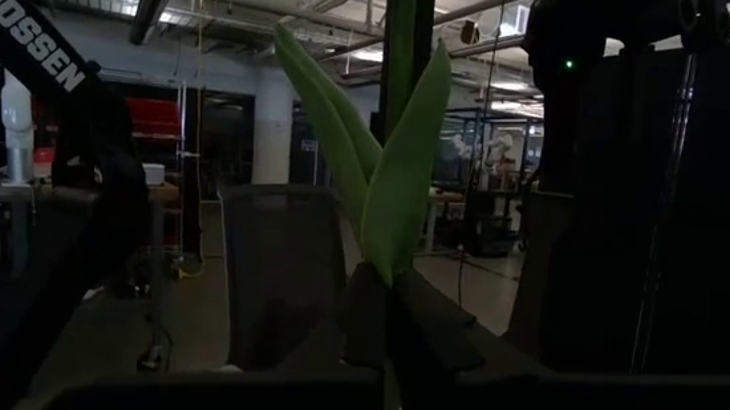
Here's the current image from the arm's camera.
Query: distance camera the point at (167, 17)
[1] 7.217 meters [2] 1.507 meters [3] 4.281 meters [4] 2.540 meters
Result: [3] 4.281 meters
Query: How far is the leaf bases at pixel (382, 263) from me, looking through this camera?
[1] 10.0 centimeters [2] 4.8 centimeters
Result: [1] 10.0 centimeters
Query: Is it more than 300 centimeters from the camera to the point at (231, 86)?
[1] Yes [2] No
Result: [1] Yes
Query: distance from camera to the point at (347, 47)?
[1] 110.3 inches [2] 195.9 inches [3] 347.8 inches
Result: [2] 195.9 inches
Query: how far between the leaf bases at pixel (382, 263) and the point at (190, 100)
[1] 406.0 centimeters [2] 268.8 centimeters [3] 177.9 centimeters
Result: [1] 406.0 centimeters
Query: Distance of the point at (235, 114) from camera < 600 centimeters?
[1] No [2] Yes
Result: [2] Yes
